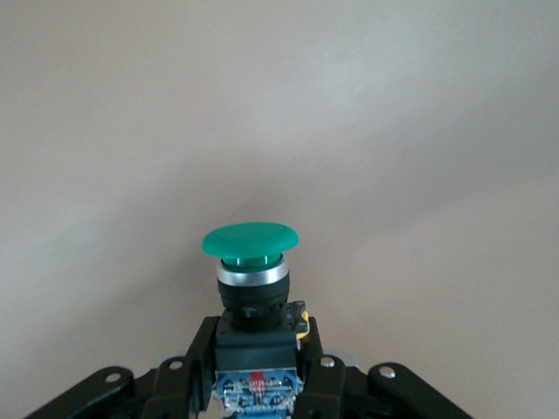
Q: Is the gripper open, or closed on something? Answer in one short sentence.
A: The gripper is closed on the base of a push button.
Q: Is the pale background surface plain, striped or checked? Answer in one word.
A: Plain
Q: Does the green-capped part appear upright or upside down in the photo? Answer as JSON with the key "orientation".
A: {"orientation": "upright"}
Q: How much distance separates the camera from the green-capped button at pixel <251, 271>? Answer in a sentence.
A: The camera is 137 millimeters from the green-capped button at pixel <251, 271>.
